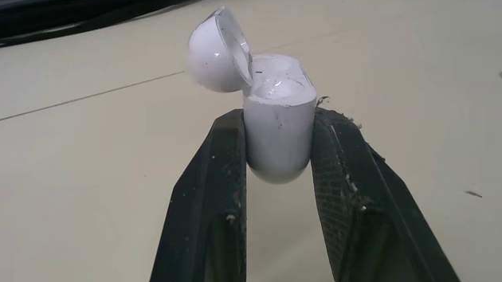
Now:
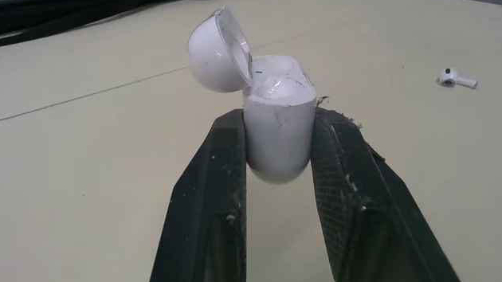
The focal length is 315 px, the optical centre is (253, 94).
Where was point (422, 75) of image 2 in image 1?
[479, 70]
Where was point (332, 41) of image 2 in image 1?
[380, 35]
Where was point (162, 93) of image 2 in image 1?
hidden
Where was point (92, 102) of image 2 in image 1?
[146, 88]
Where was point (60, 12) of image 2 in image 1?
[112, 6]
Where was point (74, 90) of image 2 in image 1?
[129, 77]
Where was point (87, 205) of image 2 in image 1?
[151, 182]
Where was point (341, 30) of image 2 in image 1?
[388, 25]
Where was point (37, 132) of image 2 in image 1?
[100, 114]
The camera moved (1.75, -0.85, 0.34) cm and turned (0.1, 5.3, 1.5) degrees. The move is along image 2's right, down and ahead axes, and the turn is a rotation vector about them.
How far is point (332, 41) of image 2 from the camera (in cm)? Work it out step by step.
Same point in image 1: (380, 35)
Lens distortion: small
Corrected for the turn = (380, 35) rotated by (-0.1, -5.3, -1.5) degrees = (346, 35)
Disparity in x = 346 - 332 = 14 px
Pixels from centre = 346 - 253 = 93 px
Depth = (focal length * move right - pixels from centre * move ahead) / disparity = (315 * 1.75 - 93 * 0.34) / 14 = (551.25 - 31.62) / 14 = 519.63 / 14 = 37.1 cm
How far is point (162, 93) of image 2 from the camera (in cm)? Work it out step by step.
Same point in image 1: hidden, so can't triangulate
Estimated depth ≈ 27.7 cm
